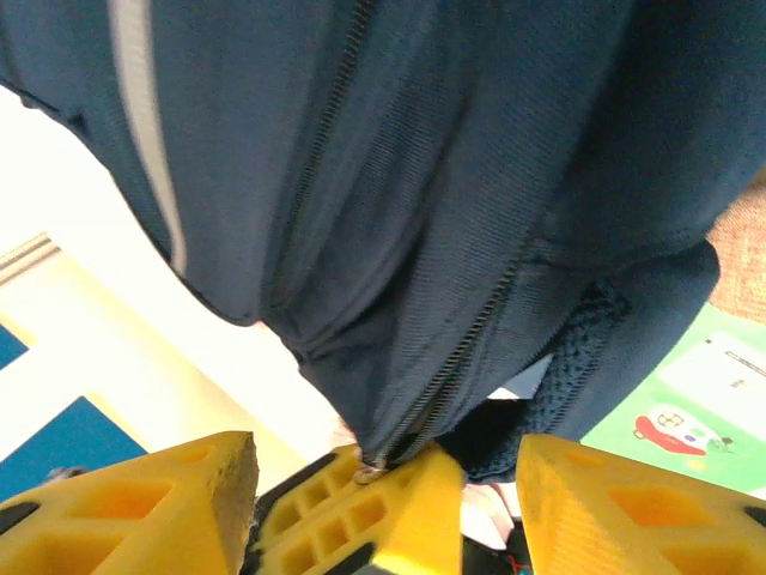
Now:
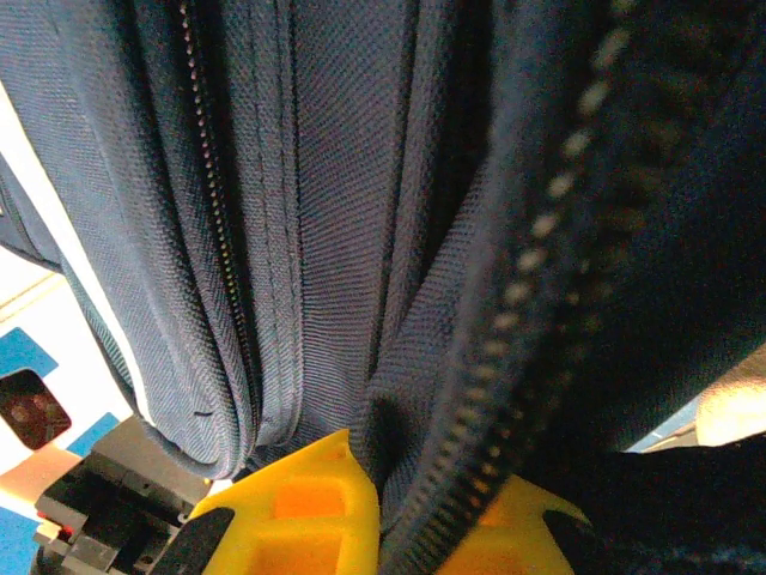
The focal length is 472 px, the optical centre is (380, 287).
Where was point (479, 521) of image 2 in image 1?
on the gripper
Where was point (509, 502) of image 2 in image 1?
on the gripper
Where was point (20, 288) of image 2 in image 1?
out of view
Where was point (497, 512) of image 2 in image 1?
on the gripper
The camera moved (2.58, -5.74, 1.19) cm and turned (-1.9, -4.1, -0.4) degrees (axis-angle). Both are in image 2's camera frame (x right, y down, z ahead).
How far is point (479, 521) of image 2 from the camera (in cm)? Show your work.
Same point in image 1: it moves with the camera, so can't triangulate
Depth: about 6.1 cm
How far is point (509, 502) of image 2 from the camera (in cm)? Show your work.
Same point in image 1: it moves with the camera, so can't triangulate
Depth: about 6.5 cm
